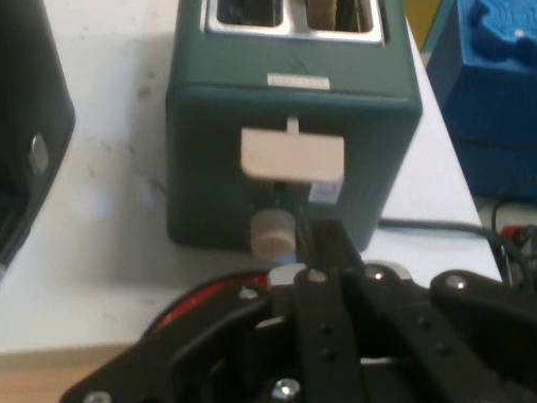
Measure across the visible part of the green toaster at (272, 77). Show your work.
True size ≈ 12.1 cm
Edge pixels: (171, 77), (415, 77)
Apparent size = 415 − 171 = 244 px
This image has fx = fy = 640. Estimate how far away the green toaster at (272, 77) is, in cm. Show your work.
Distance from the camera = focal length × true size / apparent size = 640 × 12.1 / 244 = 31.7 cm
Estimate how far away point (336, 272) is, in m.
0.14
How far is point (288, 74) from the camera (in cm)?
31.3
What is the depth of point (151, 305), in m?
0.40
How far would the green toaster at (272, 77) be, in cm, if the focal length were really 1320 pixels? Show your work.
Distance from the camera = focal length × true size / apparent size = 1320 × 12.1 / 244 = 65.5 cm
